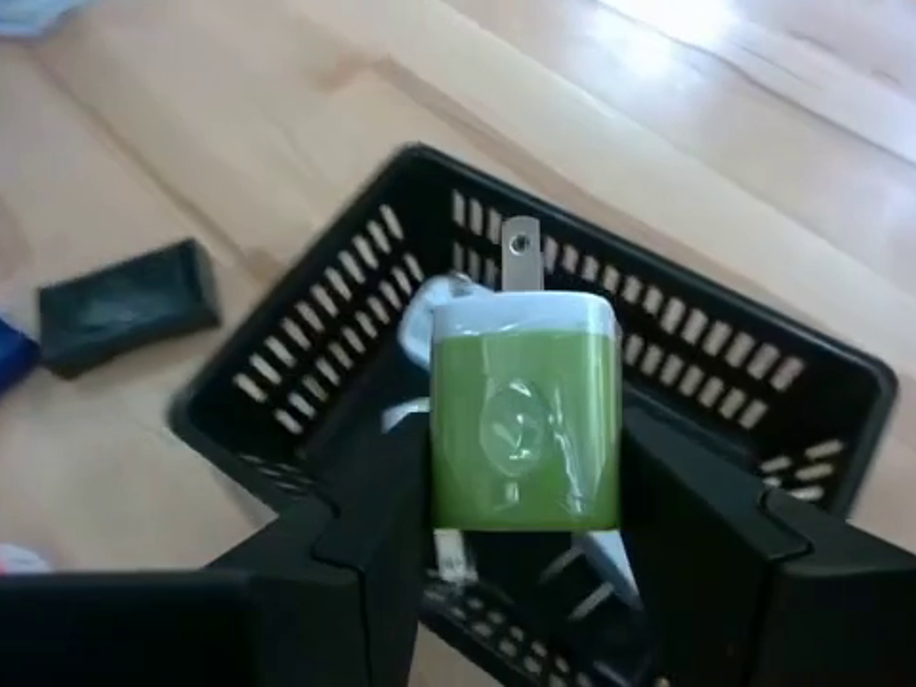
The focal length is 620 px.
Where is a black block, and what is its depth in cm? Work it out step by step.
Pixel: (138, 304)
Opposite edges: (41, 337), (213, 280)
Size in the image = √((213 − 41)² + (337 − 280)²) = 181 px
True size ≈ 6.3 cm
Distance from the camera = focal length × true size ÷ size in the image = 620 × 6.3 ÷ 181 = 21.6 cm
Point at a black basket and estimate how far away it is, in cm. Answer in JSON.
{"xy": [781, 397], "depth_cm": 17.6}
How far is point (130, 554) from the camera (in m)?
0.199
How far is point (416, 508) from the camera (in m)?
0.085
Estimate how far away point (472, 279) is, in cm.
21.8
